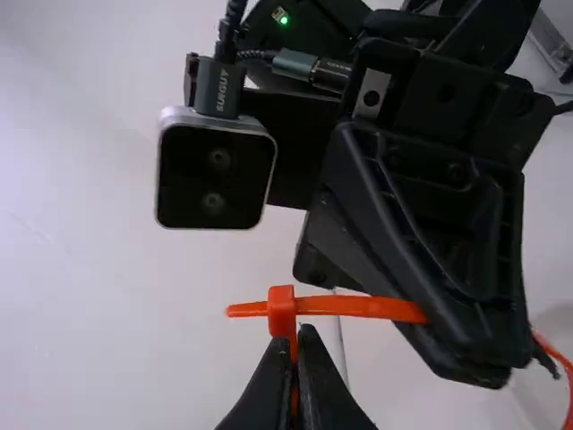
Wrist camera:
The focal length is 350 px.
At what distance from the camera does the surface at 192,106 appear? I need it in mm. Tell me briefly.
Approximately 132 mm.
Between the surface at 192,106 and the surface at 421,265, what's the distance? I need it in mm. Tell me briefly.
About 101 mm apart.
What is the depth value of the surface at 255,180? I need it in mm. Tell me briefly.
Roughly 136 mm.
what is distance of the surface at 258,187 to the camera
I need it in mm. Tell me briefly.
138 mm from the camera.
between the surface at 409,216 and the surface at 116,236 which is further from camera
Answer in a sentence.
I'd go with the surface at 116,236.
